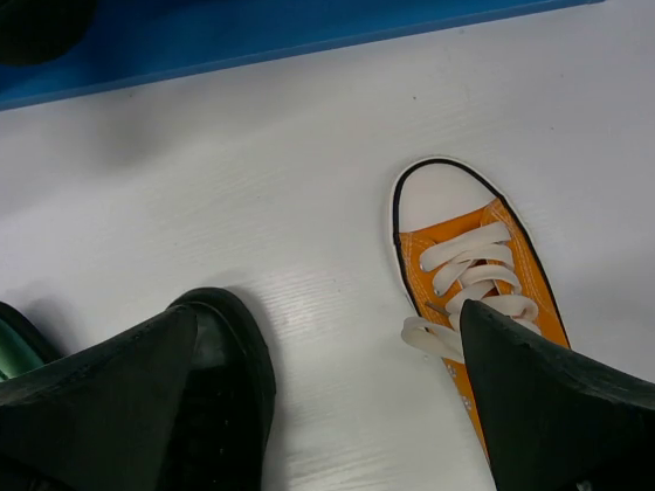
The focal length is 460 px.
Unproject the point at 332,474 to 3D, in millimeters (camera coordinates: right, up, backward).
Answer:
(4, -156, -310)

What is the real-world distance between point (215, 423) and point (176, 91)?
25.5cm

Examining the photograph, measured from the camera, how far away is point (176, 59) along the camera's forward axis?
36.6 centimetres

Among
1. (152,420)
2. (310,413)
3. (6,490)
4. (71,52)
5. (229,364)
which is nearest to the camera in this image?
(6,490)

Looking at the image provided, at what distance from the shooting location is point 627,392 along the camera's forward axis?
7.4 cm

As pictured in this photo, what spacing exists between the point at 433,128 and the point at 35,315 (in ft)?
1.121

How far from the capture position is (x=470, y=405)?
264mm

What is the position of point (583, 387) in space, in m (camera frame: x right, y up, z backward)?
(0.045, -0.025, -0.078)

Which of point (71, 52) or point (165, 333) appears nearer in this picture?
point (165, 333)

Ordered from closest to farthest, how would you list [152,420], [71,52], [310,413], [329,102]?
[152,420], [310,413], [329,102], [71,52]

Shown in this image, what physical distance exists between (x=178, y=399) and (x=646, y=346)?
11.25 inches

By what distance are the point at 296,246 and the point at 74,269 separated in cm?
18.3

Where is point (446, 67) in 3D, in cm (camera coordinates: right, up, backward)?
(8.6, 12.9, -33.3)

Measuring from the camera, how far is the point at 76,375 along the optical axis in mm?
90

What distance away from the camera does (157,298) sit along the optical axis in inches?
13.91

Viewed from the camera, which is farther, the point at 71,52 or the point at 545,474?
the point at 71,52

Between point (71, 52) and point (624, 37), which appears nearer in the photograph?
point (624, 37)

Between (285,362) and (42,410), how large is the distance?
258 mm

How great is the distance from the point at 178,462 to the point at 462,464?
0.585 feet

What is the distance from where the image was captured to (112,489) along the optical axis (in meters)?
0.097

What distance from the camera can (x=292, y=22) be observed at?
1.154 ft

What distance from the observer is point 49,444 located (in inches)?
3.03

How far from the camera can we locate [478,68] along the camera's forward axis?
0.328 m
